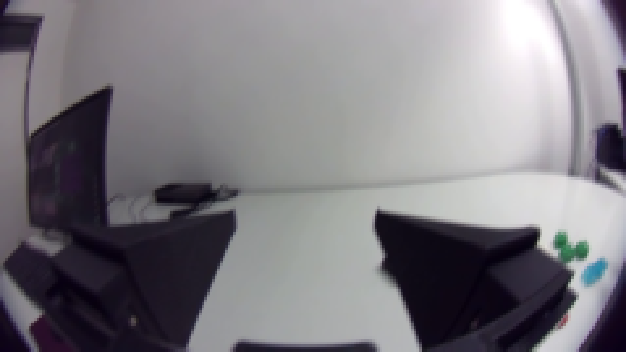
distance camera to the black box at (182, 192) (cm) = 74
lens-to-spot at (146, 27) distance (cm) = 76
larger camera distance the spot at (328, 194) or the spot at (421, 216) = spot at (328, 194)
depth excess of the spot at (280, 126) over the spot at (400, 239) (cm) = 70
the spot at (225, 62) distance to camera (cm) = 76
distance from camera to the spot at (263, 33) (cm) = 72
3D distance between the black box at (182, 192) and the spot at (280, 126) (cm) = 44
